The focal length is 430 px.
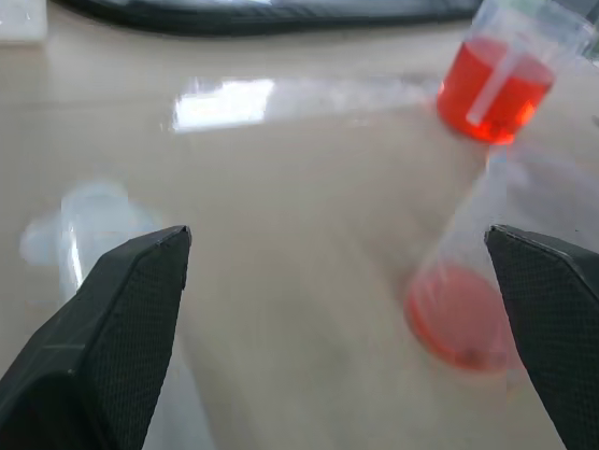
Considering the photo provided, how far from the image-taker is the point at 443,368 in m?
0.183

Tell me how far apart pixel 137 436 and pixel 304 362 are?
0.343 feet

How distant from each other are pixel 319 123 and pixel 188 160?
108 millimetres

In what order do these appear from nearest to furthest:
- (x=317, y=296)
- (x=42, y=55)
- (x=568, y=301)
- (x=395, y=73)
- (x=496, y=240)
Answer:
1. (x=568, y=301)
2. (x=496, y=240)
3. (x=317, y=296)
4. (x=42, y=55)
5. (x=395, y=73)

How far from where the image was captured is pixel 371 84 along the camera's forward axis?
1.193ft

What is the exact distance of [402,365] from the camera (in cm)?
18.0

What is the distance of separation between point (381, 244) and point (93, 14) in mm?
289

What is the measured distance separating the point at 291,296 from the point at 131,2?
11.09 inches

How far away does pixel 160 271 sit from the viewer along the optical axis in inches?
3.30

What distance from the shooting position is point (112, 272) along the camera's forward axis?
72 millimetres

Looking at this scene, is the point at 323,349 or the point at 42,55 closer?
the point at 323,349

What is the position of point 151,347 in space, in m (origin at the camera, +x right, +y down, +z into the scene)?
(-0.026, 0.022, 0.077)

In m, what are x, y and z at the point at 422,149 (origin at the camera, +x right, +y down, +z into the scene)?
(0.091, -0.056, 0.314)

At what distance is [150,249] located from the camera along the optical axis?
8.1 centimetres

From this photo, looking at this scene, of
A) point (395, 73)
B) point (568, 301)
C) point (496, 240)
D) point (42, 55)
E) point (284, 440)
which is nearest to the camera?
point (568, 301)

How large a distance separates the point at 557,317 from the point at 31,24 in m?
0.333

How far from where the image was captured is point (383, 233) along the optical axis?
0.235 metres

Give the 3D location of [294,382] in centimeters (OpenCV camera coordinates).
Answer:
(-0.2, 5.9, 16.1)

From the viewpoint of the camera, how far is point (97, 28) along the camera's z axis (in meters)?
0.317

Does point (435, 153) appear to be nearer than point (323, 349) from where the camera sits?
No

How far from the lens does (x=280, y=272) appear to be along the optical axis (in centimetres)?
19.7

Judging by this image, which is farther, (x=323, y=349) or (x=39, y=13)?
(x=39, y=13)
